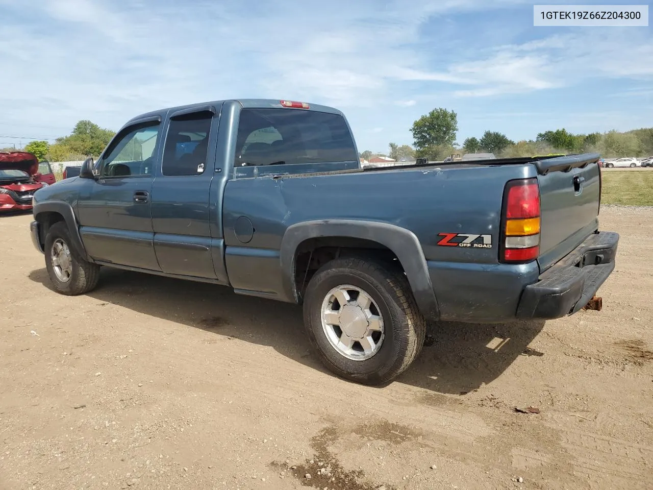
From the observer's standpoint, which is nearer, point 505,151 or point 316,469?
point 316,469

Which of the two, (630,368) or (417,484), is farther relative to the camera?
(630,368)

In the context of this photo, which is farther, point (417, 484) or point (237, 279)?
point (237, 279)

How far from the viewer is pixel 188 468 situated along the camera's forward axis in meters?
2.56

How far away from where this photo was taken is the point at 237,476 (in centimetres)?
249

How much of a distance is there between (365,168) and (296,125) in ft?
2.61

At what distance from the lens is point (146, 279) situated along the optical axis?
661cm

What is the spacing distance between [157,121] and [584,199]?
3744 mm

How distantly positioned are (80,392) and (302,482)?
6.06 ft

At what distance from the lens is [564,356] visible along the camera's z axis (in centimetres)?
371

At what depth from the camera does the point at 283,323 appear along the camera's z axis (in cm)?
471

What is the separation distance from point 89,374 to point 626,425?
11.7 ft

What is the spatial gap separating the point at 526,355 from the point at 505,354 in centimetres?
15

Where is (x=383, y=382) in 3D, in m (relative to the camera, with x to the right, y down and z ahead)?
(0.39, 0.94, 3.38)

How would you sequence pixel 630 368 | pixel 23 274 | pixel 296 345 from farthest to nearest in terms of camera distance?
1. pixel 23 274
2. pixel 296 345
3. pixel 630 368

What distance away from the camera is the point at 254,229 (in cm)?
373

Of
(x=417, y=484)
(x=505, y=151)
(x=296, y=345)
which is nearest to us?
(x=417, y=484)

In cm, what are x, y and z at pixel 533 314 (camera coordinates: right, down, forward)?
(115, 39, 275)

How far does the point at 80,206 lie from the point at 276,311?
2.38 meters

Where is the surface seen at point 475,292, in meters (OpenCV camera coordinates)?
(0.86, 0.27, 2.84)

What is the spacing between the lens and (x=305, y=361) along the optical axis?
3.85 meters

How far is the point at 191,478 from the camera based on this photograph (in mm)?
2486

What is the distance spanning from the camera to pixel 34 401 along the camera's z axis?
3297mm
